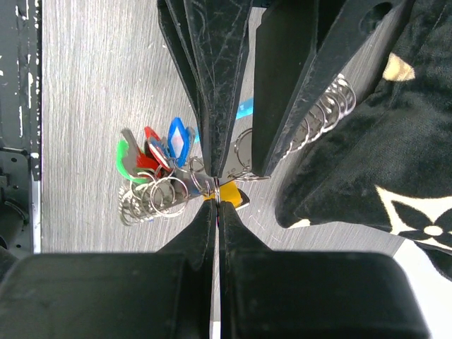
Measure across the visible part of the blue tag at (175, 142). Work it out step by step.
Real size ≈ 1.3 cm
Edge pixels: (168, 142), (189, 142)
Apparent size = 189 - 168 = 21 px
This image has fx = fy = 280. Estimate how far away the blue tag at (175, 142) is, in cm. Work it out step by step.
Depth = focal length × real size / apparent size = 280 × 1.3 / 21 = 17.3 cm
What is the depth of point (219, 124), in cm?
10.3
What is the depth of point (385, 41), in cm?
38.3
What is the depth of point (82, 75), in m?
0.324
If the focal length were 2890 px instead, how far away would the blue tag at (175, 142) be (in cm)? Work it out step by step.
Depth = focal length × real size / apparent size = 2890 × 1.3 / 21 = 178.9 cm
